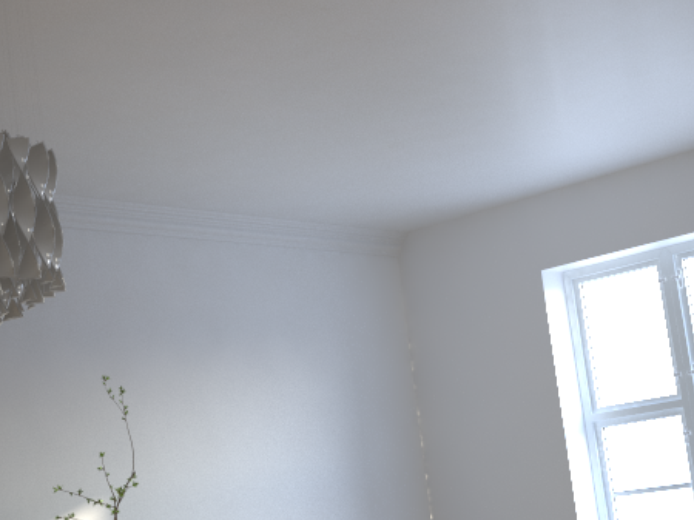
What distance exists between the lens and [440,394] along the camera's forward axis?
291 inches

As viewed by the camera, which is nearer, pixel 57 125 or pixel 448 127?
pixel 57 125

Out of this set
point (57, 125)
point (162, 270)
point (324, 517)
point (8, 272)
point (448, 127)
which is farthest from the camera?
point (324, 517)

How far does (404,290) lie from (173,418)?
184 centimetres

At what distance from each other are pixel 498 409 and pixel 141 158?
102 inches

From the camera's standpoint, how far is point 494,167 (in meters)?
6.31

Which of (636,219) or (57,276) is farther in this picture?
(636,219)

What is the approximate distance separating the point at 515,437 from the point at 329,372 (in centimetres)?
102

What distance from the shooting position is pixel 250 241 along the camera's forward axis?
680 centimetres

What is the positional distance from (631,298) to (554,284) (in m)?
0.41

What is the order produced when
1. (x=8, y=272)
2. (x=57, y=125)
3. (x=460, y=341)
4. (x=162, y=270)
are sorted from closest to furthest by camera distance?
(x=8, y=272)
(x=57, y=125)
(x=162, y=270)
(x=460, y=341)

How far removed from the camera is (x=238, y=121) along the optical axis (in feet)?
16.8

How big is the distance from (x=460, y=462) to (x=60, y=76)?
11.9 ft

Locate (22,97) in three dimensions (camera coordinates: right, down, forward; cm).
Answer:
(-107, -53, 460)

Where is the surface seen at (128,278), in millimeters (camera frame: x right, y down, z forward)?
(-969, 82, 6205)

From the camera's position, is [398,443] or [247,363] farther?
[398,443]

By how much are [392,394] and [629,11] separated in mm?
3412

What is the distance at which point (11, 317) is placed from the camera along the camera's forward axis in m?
2.49

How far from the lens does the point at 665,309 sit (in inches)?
266

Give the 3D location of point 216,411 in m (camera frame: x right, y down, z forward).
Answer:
(-0.60, 0.70, 6.42)

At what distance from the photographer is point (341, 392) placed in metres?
7.08

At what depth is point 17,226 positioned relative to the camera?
2.47m

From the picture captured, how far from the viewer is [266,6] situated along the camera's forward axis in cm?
402
